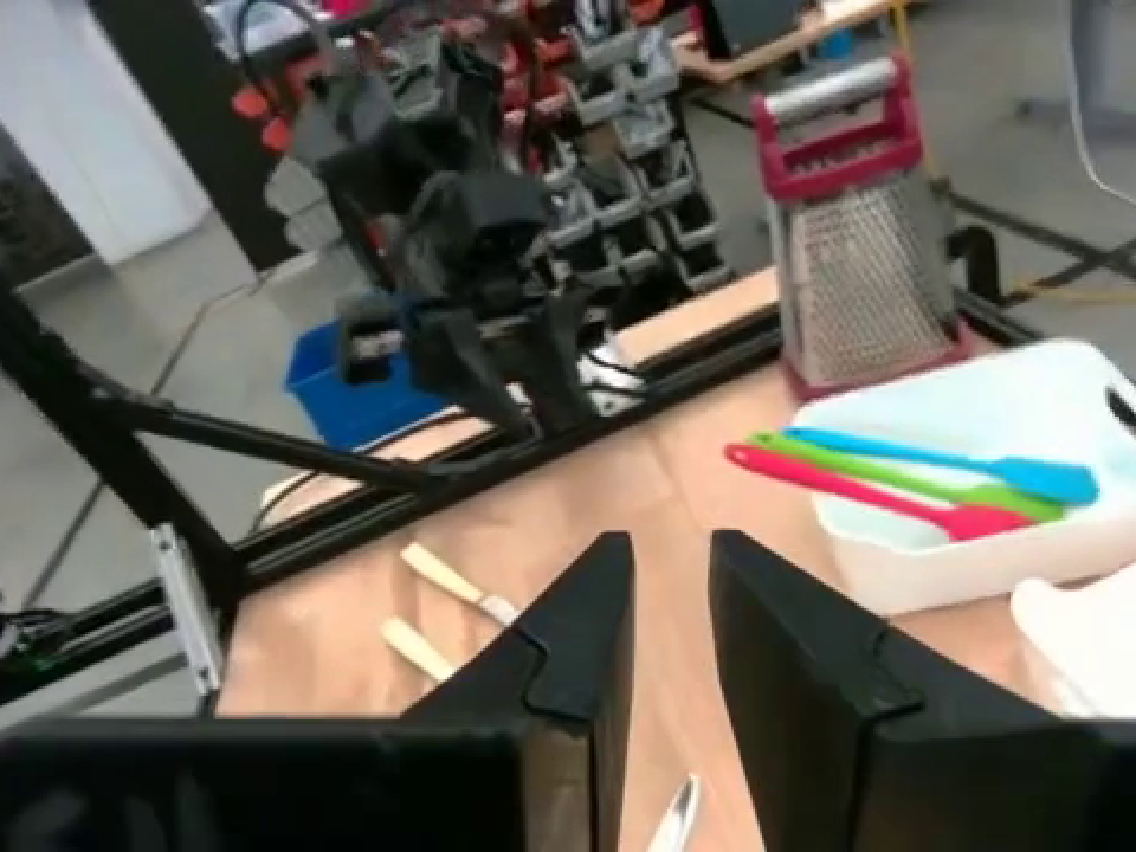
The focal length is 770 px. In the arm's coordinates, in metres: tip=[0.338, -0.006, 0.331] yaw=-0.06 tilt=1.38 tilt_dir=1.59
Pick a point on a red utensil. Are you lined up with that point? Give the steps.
Red utensil: at (971, 521)
Where the gripper would land if it went straight down: below the image
Offset right in the image ≈ 0.121 m
Offset up in the image ≈ 0.285 m
Image right, in the arm's axes = (cos(yaw), sin(yaw)) = (cos(-0.06), sin(-0.06)) = (0.998, -0.060)
Image up, in the arm's axes = (-sin(yaw), cos(yaw)) = (0.060, 0.998)
Move = offset right · image right + offset up · image up = 0.121 · (0.998, -0.060) + 0.285 · (0.060, 0.998) = (0.138, 0.277) m
Goal = tip + move = (0.338, -0.006) + (0.138, 0.277) = (0.476, 0.271) m
Length of the move = √(0.138² + 0.277²) = 0.309 m
Lined up (within 0.02 m)? 0.309 ≥ 0.02, so no
